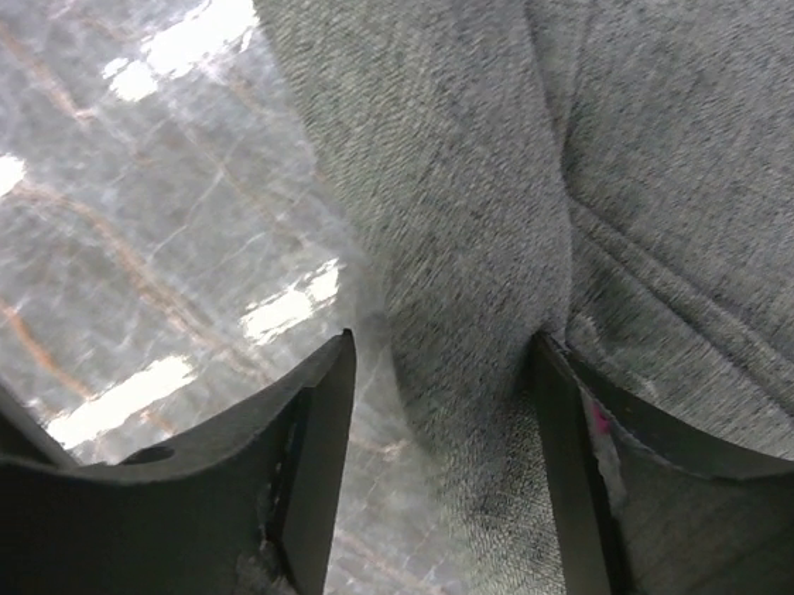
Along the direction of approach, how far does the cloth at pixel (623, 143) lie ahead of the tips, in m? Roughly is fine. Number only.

0.03

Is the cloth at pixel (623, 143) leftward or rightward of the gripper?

right

